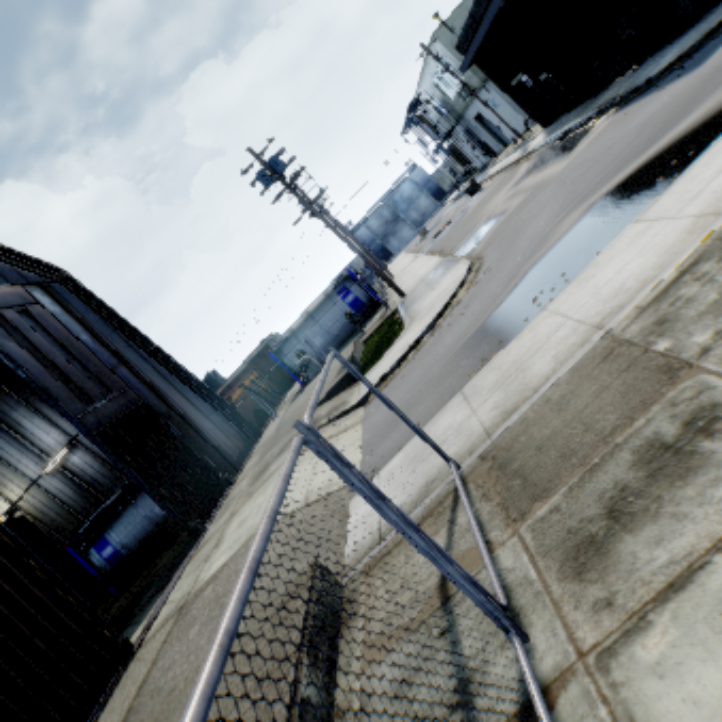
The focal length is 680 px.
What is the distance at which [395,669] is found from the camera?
616 centimetres

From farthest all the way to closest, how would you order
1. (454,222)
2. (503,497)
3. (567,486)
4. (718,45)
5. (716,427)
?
(454,222) > (718,45) > (503,497) > (567,486) > (716,427)

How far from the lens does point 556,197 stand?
20.0m

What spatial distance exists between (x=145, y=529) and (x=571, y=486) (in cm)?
2390

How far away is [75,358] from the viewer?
22.3 meters

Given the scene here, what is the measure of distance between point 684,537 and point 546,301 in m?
8.11

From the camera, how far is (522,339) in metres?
10.8

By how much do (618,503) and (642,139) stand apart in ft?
44.1

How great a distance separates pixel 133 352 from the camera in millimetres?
26952

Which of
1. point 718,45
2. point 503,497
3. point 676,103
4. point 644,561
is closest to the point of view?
point 644,561

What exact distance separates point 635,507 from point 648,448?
0.67 m

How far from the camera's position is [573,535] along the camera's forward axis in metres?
5.57

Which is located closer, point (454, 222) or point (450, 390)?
point (450, 390)

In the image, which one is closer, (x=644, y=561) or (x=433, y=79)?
(x=644, y=561)

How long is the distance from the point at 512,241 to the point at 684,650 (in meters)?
17.4

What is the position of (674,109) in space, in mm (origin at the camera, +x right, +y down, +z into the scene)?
(6986, -5757, 16088)

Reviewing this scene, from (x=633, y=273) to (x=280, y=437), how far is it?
1612cm

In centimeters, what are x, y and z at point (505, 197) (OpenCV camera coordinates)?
(636, -753, 3151)

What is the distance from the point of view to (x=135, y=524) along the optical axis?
26820mm

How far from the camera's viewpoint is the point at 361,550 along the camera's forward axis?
9.31m

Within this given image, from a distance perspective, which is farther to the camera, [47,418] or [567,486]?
[47,418]

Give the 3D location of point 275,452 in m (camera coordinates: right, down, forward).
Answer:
(-2.76, 2.79, 21.07)

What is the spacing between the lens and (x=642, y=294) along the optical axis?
27.2ft
